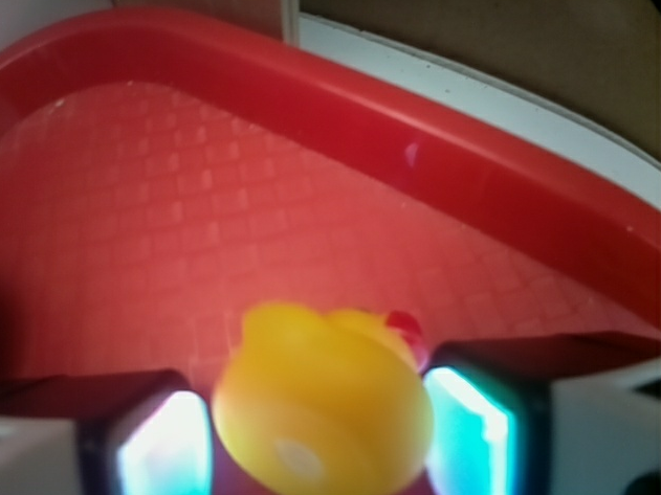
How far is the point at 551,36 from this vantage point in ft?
0.33

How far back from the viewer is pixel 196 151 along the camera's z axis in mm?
94

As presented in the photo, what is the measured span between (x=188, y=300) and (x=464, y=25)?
118 millimetres

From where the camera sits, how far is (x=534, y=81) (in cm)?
11.3

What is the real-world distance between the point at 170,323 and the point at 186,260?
0.02m

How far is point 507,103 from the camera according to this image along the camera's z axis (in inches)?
4.58

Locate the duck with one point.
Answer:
(320,400)

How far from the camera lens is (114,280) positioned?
78mm

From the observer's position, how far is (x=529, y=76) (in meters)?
0.11

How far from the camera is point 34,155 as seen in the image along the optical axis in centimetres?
9.2

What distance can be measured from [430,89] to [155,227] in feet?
0.32

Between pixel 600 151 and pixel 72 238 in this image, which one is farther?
pixel 600 151

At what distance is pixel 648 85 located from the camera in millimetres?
97

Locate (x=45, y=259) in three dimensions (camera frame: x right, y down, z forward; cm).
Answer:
(-7.1, 0.3, 7.9)

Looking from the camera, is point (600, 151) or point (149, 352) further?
point (600, 151)

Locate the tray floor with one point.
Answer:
[151, 206]

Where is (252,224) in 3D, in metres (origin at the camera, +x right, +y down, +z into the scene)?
(-0.019, -0.006, 0.085)

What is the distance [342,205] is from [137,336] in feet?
0.19
